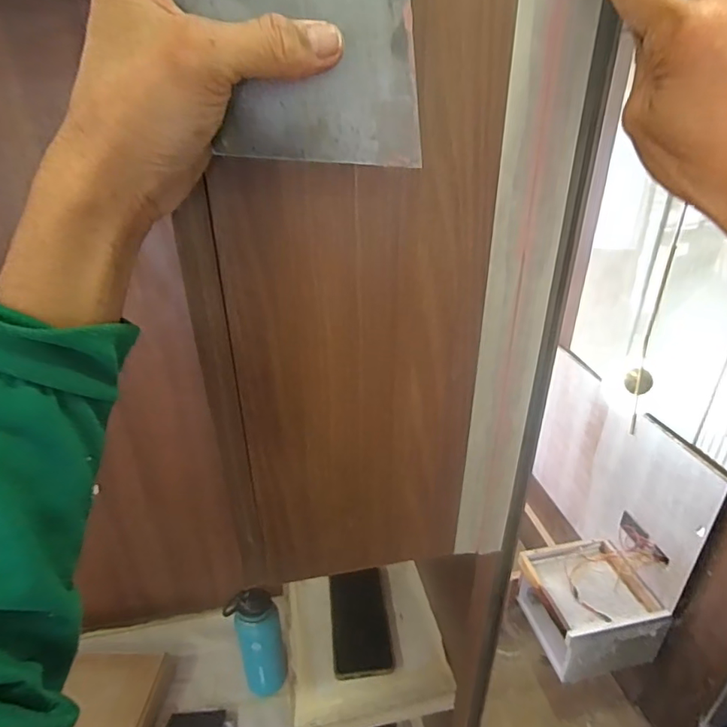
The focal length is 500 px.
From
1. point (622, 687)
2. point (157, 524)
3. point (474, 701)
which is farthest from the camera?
point (622, 687)

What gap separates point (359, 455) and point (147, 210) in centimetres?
23.2

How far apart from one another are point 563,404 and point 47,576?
2.064 m

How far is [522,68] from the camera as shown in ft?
0.953

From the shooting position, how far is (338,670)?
600mm

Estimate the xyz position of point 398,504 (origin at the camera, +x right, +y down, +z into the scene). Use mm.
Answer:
(31, 123, 425)

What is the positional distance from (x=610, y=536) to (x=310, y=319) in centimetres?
187.4

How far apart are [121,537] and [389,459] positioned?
1.026 meters

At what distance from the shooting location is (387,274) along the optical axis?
0.332 metres

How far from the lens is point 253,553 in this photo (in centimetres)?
42.3

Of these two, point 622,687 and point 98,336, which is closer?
point 98,336

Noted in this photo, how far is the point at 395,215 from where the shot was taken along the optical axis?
0.313 meters

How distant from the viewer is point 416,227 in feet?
1.044

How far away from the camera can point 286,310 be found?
0.328 meters

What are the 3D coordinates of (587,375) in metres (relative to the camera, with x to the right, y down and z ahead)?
(0.898, 0.050, 1.940)

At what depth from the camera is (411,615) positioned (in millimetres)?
679

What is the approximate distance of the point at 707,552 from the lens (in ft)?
4.588

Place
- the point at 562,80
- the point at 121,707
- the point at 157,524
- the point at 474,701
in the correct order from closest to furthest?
1. the point at 562,80
2. the point at 474,701
3. the point at 121,707
4. the point at 157,524

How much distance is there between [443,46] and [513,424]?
271 millimetres

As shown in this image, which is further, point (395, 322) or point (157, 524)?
point (157, 524)

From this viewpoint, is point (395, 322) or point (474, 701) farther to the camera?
point (474, 701)

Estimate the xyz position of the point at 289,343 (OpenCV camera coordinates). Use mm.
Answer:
(-49, -13, 338)

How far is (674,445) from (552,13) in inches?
60.39
